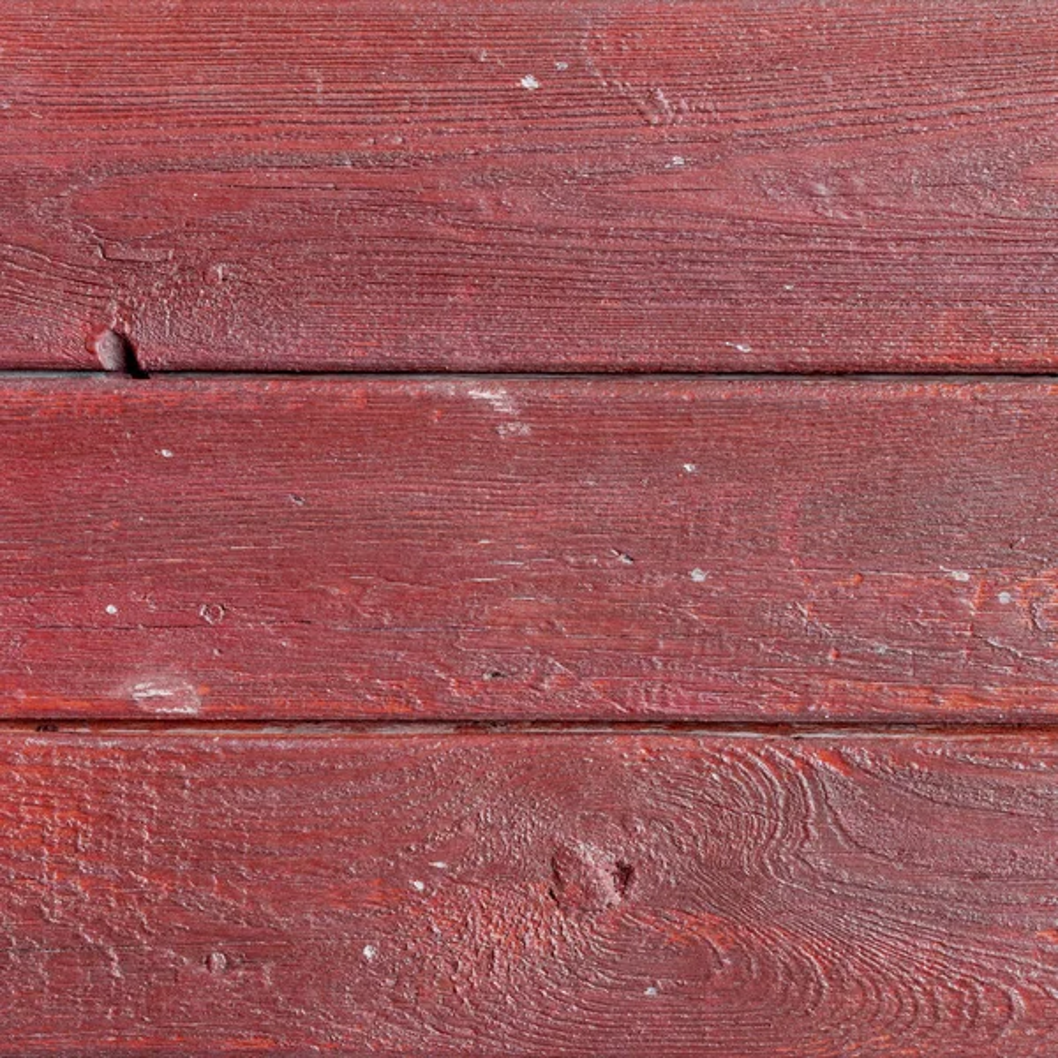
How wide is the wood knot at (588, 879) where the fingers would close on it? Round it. It measures about 3 cm.
